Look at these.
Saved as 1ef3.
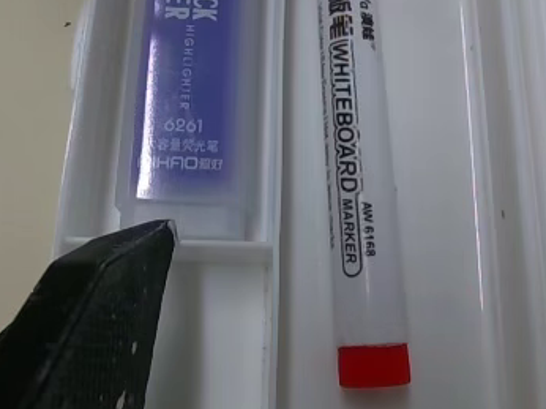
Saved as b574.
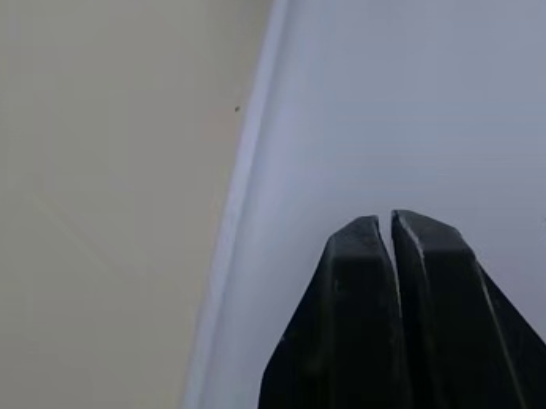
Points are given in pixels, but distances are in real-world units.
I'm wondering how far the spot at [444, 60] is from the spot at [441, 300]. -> 6.5 centimeters
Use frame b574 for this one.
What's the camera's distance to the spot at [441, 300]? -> 6.9 centimeters
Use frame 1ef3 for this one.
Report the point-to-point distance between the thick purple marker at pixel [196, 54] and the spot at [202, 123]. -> 1.4 centimeters
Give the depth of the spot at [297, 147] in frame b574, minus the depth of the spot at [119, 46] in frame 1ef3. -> -2.5 centimeters
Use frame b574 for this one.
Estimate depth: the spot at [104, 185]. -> 14.2 centimeters
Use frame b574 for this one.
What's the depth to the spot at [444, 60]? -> 11.9 centimeters
